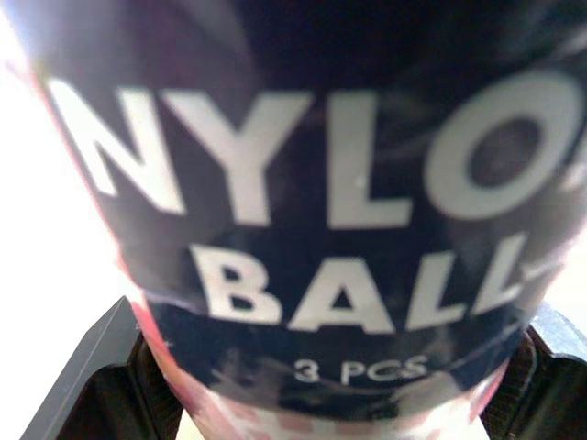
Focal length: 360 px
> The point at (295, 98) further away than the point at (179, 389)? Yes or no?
No.
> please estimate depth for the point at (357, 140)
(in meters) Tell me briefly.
0.037 metres from the camera.
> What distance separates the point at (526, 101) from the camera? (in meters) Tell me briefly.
Around 0.036 metres.
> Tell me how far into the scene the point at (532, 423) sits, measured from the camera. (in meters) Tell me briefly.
Approximately 0.062 metres.
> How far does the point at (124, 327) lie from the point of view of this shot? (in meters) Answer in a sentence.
Its depth is about 0.064 metres.
